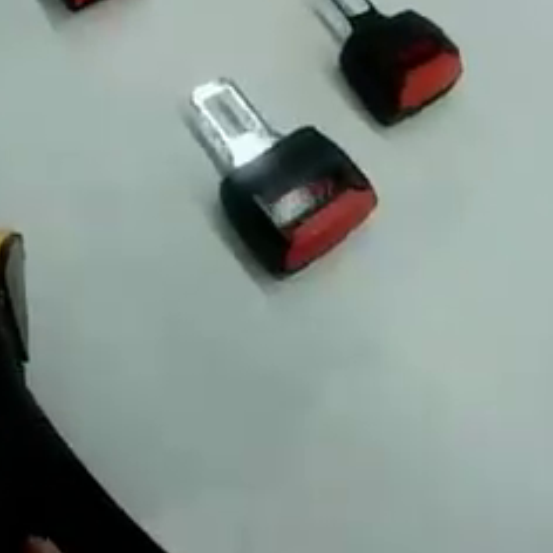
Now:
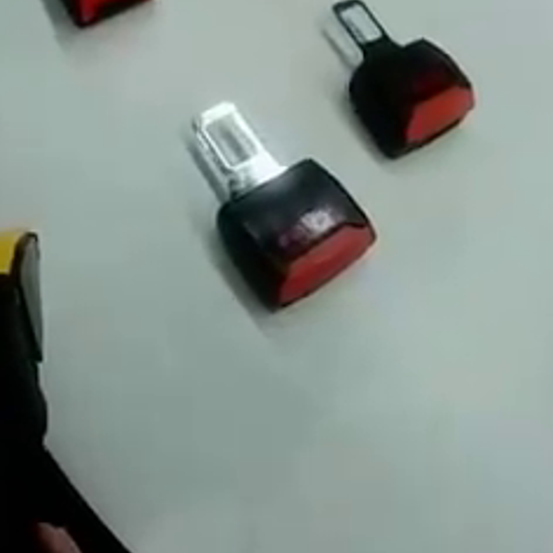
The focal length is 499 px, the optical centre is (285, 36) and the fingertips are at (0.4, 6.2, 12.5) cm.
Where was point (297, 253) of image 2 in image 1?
[301, 219]
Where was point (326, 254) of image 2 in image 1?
[330, 219]
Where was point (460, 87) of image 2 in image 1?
[448, 54]
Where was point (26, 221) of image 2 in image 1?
[18, 214]
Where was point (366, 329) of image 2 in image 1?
[370, 295]
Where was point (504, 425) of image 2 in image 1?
[510, 398]
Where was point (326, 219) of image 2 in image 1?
[329, 184]
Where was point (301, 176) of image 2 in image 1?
[301, 144]
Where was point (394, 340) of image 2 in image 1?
[400, 306]
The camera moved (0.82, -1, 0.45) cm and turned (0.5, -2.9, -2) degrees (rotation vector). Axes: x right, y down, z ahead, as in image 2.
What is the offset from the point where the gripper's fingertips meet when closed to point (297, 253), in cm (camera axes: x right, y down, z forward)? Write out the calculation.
In image 1: (301, 219)
Lens distortion: too large to triangulate
Depth by eye ≈ 17.0 cm
Right of the camera ≈ 0.4 cm
Down from the camera ≈ 7.9 cm
From the fingertips = (right, down, depth) - fingertips = (0.4, 7.9, 17.0) - (0.4, 6.2, 12.5) = (0.0, 1.7, 4.5) cm
Would closing now pinch that exact spot? no
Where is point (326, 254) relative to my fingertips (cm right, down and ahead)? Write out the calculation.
In image 1: (330, 219)
Lens distortion: too large to triangulate
Depth by eye ≈ 17.3 cm
Right of the camera ≈ 1.5 cm
Down from the camera ≈ 8.1 cm
From the fingertips = (right, down, depth) - fingertips = (1.5, 8.1, 17.3) - (0.4, 6.2, 12.5) = (1.1, 1.9, 4.8) cm
Would closing now pinch that exact spot? no
